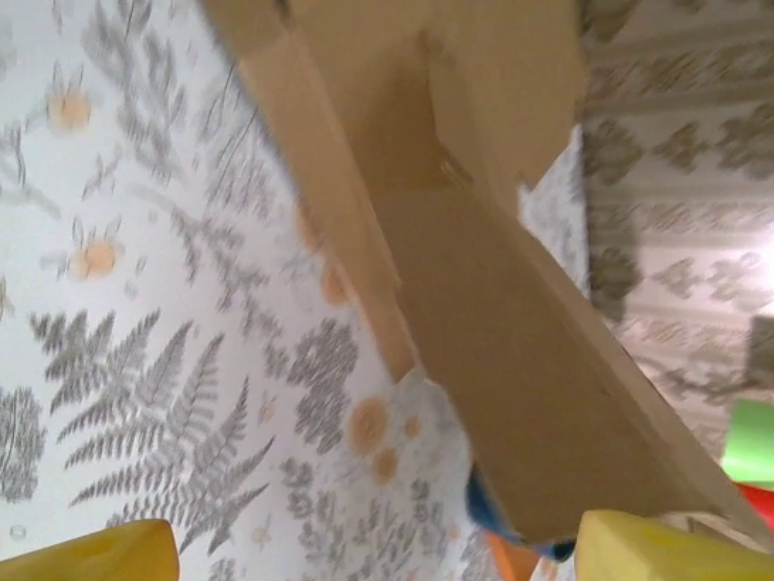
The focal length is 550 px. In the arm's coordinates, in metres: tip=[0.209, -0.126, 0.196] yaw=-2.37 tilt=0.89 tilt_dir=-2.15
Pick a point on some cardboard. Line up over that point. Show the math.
Cardboard: pixel (410, 112)
Where the gripper would land: (1, 352)
Error right in the picture ≈ 0.244 m
Error up in the picture ≈ 0.102 m
Picture right, in the arm's axes = (cos(yaw), sin(yaw)) = (cos(-2.37), sin(-2.37)) = (-0.717, -0.697)
Picture up, in the arm's axes = (-sin(yaw), cos(yaw)) = (0.697, -0.717)
Move = error right * picture right + error up * picture up = 0.244 * (-0.717, -0.697) + 0.102 * (0.697, -0.717) = (-0.104, -0.243) m
Target = tip + move = (0.209, -0.126) + (-0.104, -0.243) = (0.105, -0.369) m
Length of the move = sqrt((-0.104)^2 + (-0.243)^2) = 0.264 m
Lined up before moving (within 0.02 m)? 0.264 >= 0.02, so no
